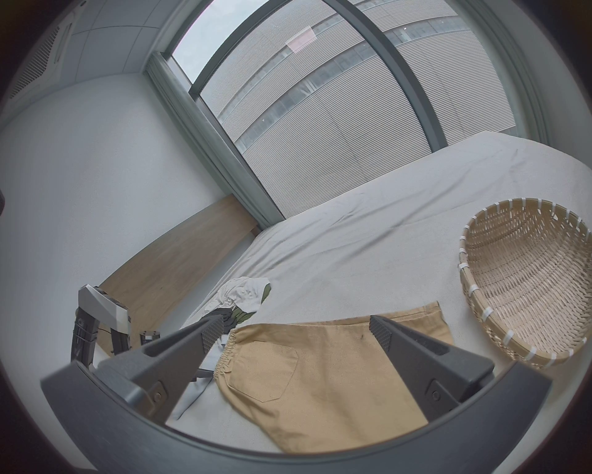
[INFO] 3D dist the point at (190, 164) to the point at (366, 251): 62.4 inches.
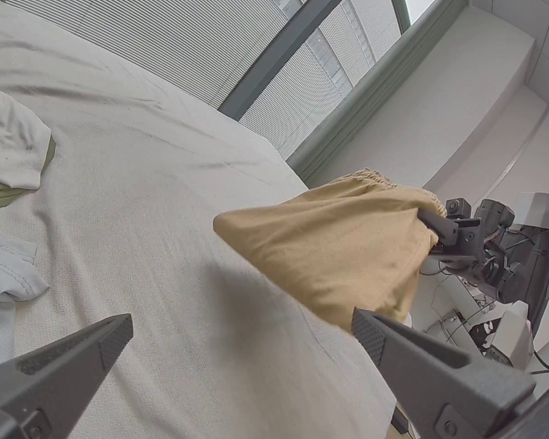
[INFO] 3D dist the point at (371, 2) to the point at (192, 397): 86.0 inches.
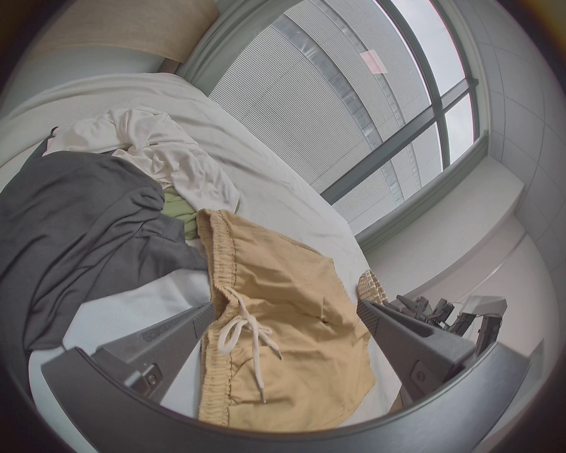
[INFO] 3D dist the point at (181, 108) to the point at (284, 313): 26.0 inches.
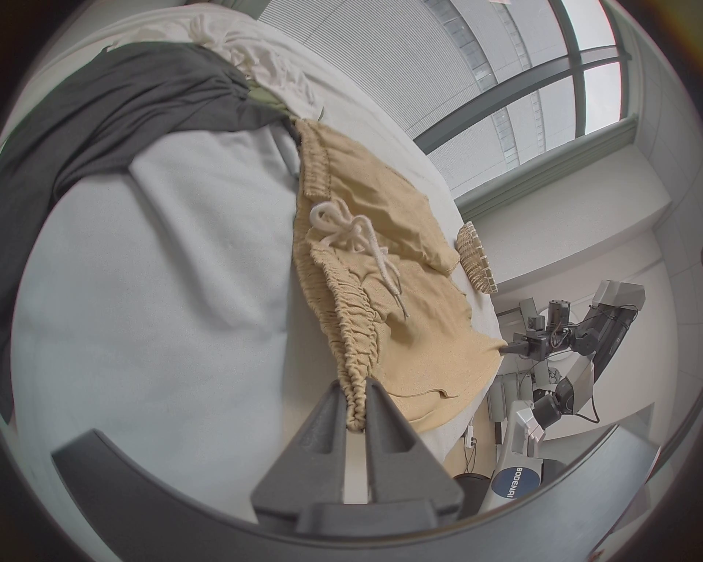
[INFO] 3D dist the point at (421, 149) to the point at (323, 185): 57.4 inches.
